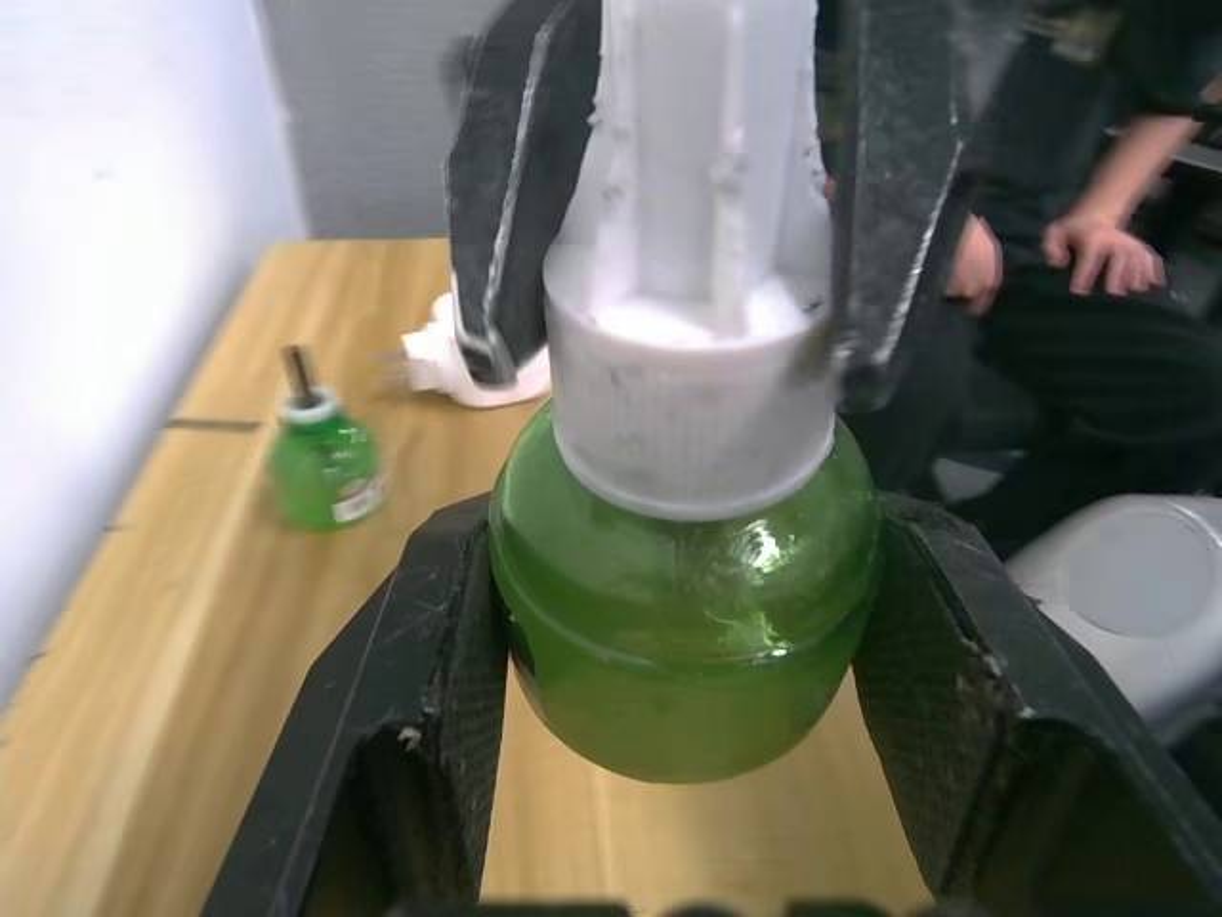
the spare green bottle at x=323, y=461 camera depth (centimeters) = 31.1
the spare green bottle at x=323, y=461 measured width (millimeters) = 38
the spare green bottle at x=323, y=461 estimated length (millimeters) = 80
